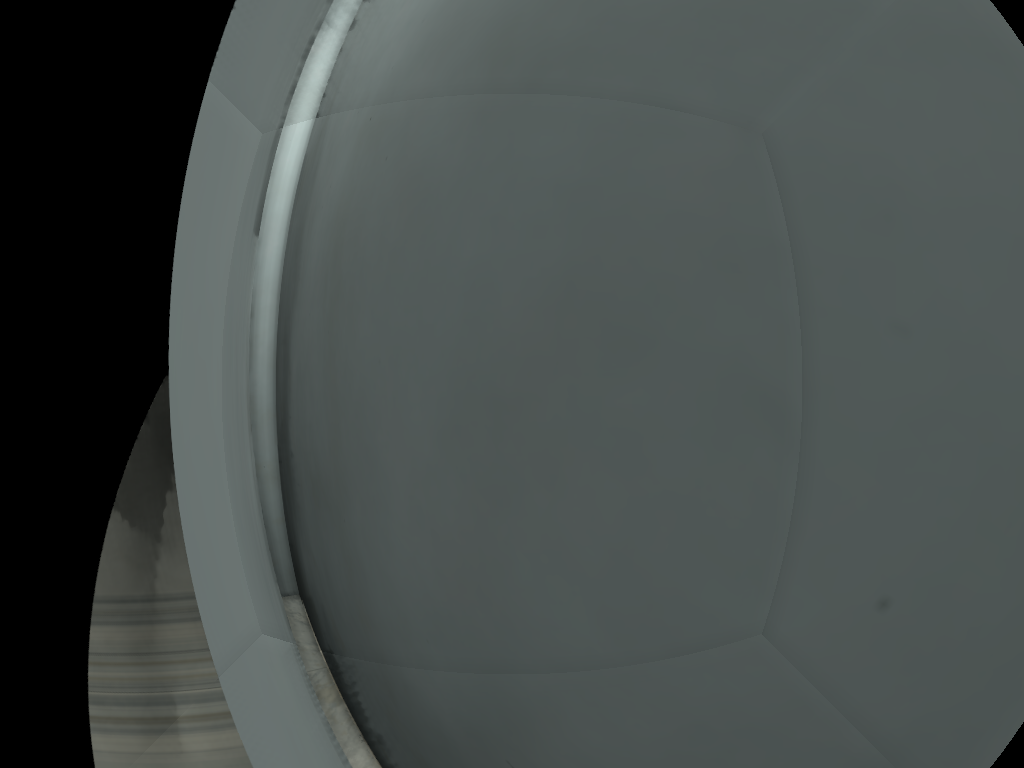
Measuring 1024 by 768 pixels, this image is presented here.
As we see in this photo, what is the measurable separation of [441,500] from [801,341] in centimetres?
18.2

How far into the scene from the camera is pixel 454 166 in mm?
180

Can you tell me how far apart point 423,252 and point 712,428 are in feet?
0.60

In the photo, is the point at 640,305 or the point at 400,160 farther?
the point at 400,160

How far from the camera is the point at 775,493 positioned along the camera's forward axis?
0.07m

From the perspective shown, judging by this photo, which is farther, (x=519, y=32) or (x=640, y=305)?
(x=519, y=32)

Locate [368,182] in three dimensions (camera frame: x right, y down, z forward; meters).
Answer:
(-0.139, -0.195, 0.303)

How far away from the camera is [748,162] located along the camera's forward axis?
0.235 feet

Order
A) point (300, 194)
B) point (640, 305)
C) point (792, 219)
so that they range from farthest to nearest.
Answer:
1. point (300, 194)
2. point (640, 305)
3. point (792, 219)

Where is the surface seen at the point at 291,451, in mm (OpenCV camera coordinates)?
(-543, 166, 790)

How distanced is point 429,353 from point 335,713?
1.69 meters

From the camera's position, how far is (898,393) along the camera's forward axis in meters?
0.05

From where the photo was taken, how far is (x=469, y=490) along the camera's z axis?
0.17 meters

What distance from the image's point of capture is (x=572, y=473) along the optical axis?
12.4 cm

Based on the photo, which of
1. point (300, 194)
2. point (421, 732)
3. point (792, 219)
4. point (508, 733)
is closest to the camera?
point (792, 219)

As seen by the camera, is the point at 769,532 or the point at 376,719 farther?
the point at 376,719

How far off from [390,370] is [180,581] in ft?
7.09

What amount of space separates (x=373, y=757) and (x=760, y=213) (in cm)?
175.4

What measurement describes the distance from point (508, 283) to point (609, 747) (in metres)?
0.21

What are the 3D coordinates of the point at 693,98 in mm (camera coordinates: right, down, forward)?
(55, -87, 79)

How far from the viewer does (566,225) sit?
122 millimetres

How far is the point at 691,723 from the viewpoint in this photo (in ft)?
0.26

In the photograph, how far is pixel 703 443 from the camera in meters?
0.09
